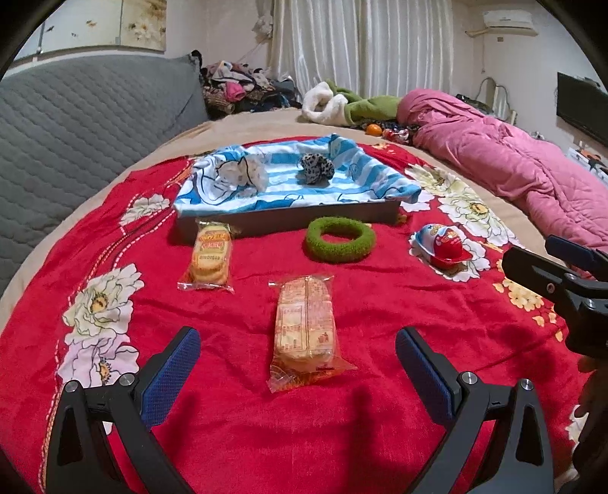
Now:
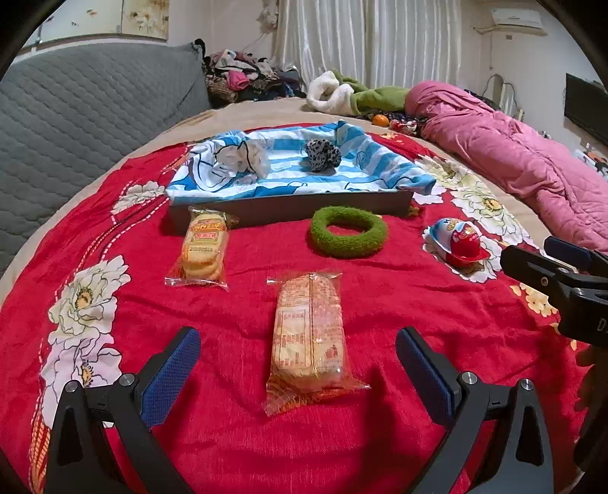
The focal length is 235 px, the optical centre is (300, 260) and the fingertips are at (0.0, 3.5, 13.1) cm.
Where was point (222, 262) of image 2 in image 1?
[228, 268]
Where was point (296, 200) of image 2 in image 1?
[293, 212]
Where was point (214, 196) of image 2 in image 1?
[218, 209]
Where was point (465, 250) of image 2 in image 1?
[447, 252]
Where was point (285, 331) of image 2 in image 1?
[285, 323]
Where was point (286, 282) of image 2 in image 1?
[285, 284]
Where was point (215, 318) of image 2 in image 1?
[223, 317]
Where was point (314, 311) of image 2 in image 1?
[309, 306]
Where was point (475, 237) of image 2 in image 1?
[457, 240]
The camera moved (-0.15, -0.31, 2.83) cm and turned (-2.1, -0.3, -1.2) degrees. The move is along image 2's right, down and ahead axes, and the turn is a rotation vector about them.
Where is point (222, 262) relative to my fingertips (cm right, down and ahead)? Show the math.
Same point in image 1: (228, 268)
Lens distortion: small
Corrected for the turn = (228, 268) rotated by (2.1, 0.3, 1.2) degrees = (229, 258)
Shift in x = 229 - 222 = 7 px, too small to triangulate
Estimated depth ≈ 20.8 cm
Right of the camera ≈ -7.2 cm
Down from the camera ≈ 0.2 cm
From the fingertips = (right, down, depth) - fingertips = (-7.2, 0.2, 20.8) - (0.0, 3.5, 13.1) = (-7.2, -3.3, 7.7) cm
Between the fingers? no
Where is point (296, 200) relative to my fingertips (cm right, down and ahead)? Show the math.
Same point in image 1: (293, 212)
Lens distortion: small
Corrected for the turn = (293, 212) rotated by (2.1, 0.3, 1.2) degrees = (295, 203)
Shift in y = 203 - 200 = 3 px, too small to triangulate
Estimated depth ≈ 25.2 cm
Right of the camera = (x - centre x) * depth / focal length = (296 - 300) * 25.2 / 235 = -0.4 cm
Down from the camera = (y - centre y) * depth / focal length = (200 - 260) * 25.2 / 235 = -6.4 cm
From the fingertips = (right, down, depth) - fingertips = (-0.4, -6.4, 25.2) - (0.0, 3.5, 13.1) = (-0.4, -9.9, 12.1) cm
Between the fingers? no
